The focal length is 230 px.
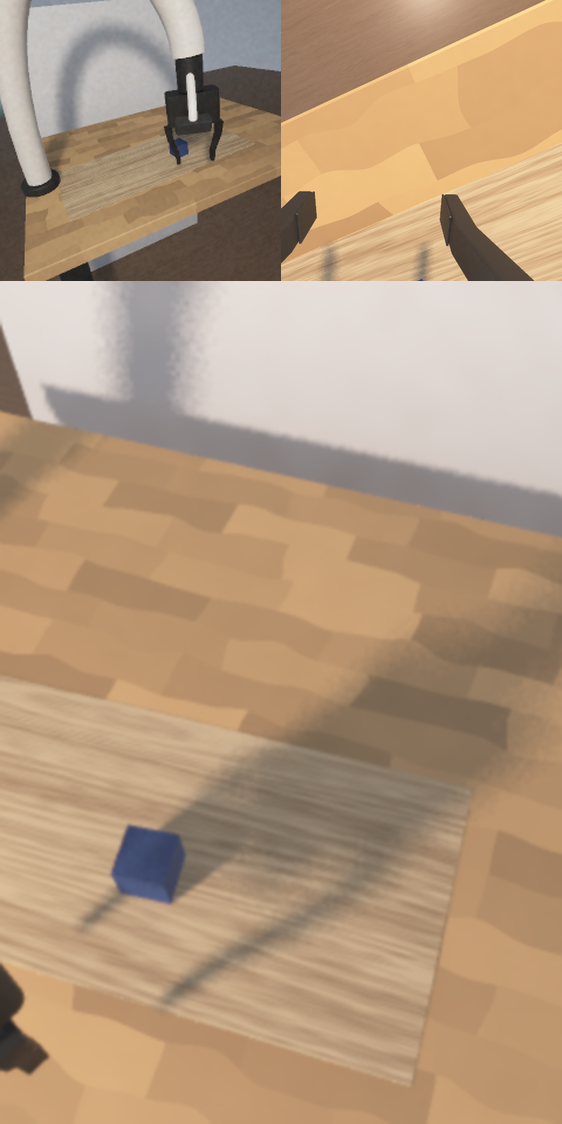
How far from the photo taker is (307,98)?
106.1cm

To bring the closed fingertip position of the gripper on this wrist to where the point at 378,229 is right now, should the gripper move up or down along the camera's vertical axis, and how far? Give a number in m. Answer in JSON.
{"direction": "down", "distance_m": 0.037}

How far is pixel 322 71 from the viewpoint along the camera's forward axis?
103.0cm

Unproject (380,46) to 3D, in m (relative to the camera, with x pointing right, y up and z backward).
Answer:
(-0.182, 0.421, -1.012)

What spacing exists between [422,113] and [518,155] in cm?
7.5

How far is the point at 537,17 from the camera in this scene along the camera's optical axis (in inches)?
5.62

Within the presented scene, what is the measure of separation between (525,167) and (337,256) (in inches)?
6.42

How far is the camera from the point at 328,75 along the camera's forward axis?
1.037 m

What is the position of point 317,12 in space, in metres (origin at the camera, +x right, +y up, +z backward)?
(-0.451, 0.555, -0.963)

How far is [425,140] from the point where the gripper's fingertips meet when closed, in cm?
6.2

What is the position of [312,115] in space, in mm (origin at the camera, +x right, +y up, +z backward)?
(-75, 17, -153)

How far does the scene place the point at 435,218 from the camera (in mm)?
178

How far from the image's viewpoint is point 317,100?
106.6cm

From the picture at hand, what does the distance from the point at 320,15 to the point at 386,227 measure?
1.078m

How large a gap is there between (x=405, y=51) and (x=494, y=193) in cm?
96.3

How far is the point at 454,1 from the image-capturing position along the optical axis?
0.978 metres

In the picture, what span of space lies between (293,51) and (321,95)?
224 mm

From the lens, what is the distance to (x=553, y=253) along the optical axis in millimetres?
190

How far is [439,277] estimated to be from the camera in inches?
7.62

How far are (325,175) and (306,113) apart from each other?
47 millimetres
